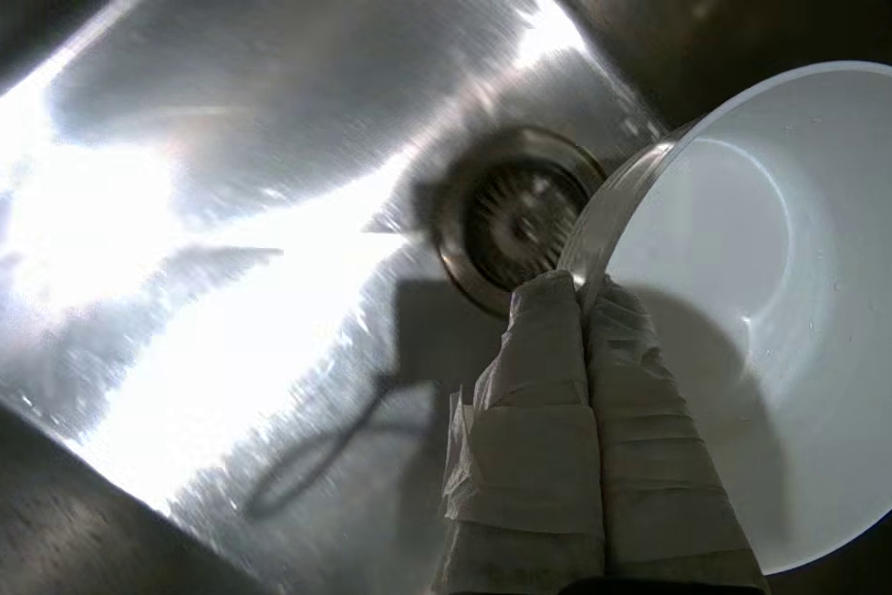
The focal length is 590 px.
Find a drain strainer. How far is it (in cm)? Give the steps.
Location: (527, 179)
Endpoints: (462, 289), (551, 133)
Apparent size = √((551 - 462)² + (289 - 133)²) = 180 px
Actual size ≈ 11.0 cm
Depth = focal length · actual size / apparent size = 590 · 11.0 / 180 = 36.1 cm
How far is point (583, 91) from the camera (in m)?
0.363
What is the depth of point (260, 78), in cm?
31.4
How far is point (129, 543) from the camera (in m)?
0.304
